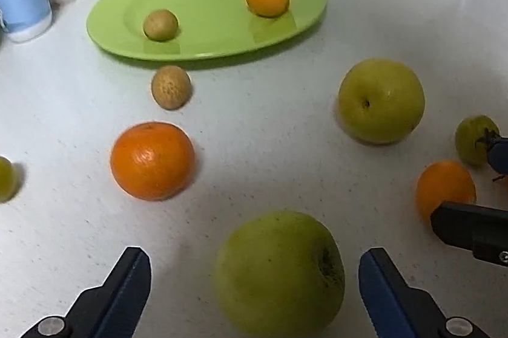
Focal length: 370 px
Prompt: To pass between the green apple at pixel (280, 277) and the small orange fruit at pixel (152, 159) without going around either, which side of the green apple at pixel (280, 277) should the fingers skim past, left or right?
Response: left

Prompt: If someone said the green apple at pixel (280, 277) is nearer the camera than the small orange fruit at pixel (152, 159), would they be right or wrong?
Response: right

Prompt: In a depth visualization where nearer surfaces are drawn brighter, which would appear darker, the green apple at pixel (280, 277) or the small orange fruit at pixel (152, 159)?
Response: the small orange fruit

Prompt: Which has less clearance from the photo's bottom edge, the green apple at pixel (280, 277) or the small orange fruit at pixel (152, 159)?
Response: the green apple

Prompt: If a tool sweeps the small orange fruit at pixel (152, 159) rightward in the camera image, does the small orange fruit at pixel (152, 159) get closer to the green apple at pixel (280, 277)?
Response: yes

